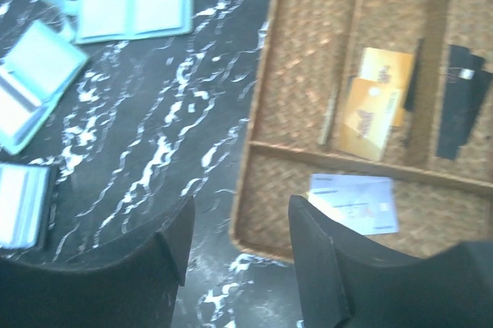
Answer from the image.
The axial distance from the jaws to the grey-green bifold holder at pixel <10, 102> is 0.228 m.
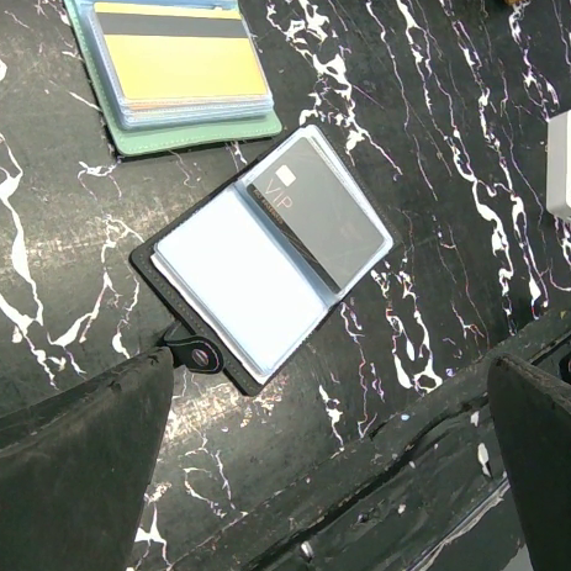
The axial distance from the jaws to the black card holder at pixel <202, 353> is 0.079 m.
